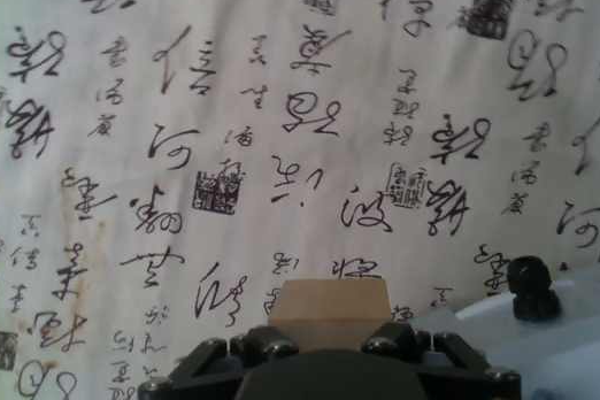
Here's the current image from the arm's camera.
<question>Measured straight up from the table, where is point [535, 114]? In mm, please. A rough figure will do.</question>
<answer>0 mm</answer>
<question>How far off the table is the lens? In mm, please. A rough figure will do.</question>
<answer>376 mm</answer>
